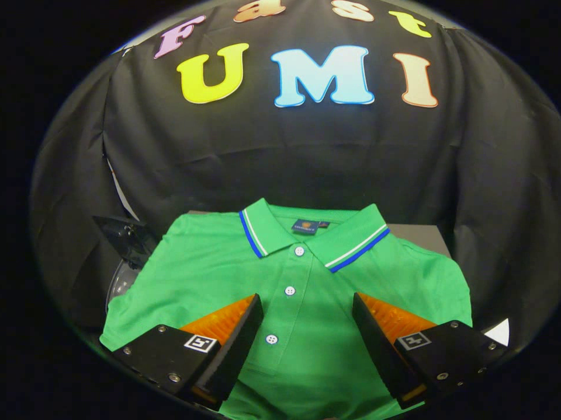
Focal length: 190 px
- Tell me how far into the scene the folded green polo shirt @ [206, 273] sits, measured from the camera.
- 7.0 in
- Is the surface at [377, 329] set back farther from the camera than the surface at [275, 281]?
- no
- Guess how far the surface at [292, 232] is from the lens.
- 8.5 in
- Please compare the surface at [220, 291] and the surface at [408, 165] and say which is nearer to the camera.
- the surface at [220, 291]
- At what distance from the camera does the surface at [314, 95] appear?
- 21.6 in
- From the camera, how far is the surface at [319, 164]?
- 27.6 in
- Tell me the distance between the surface at [220, 291] and the folded green polo shirt @ [206, 273].
- 1.2 in
